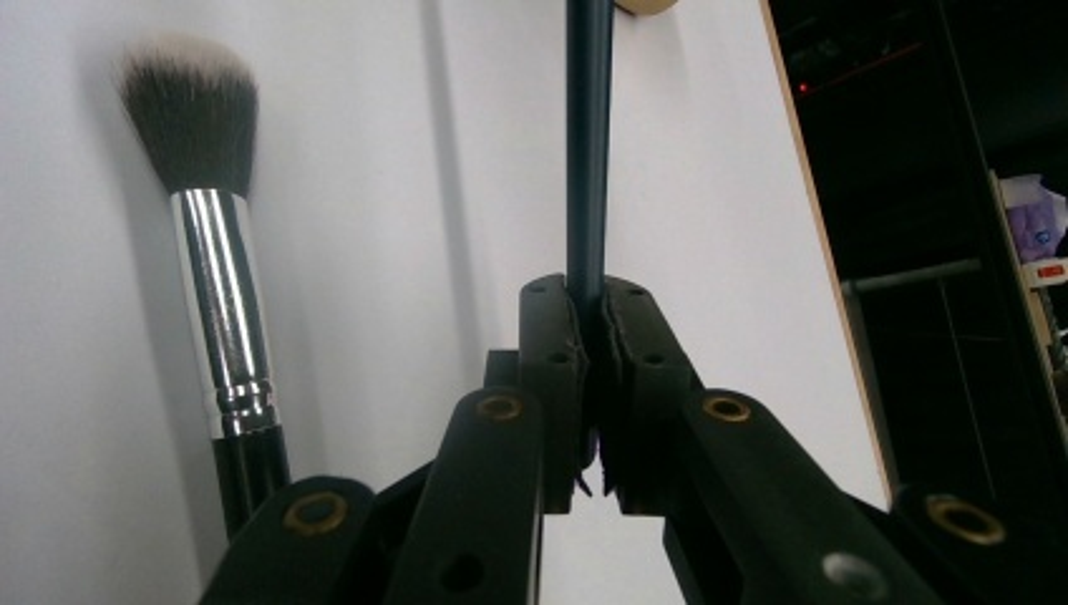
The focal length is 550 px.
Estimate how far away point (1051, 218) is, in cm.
96.7
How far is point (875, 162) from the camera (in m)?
1.517
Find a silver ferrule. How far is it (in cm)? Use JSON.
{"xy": [210, 207], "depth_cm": 10.1}
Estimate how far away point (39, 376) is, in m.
0.090
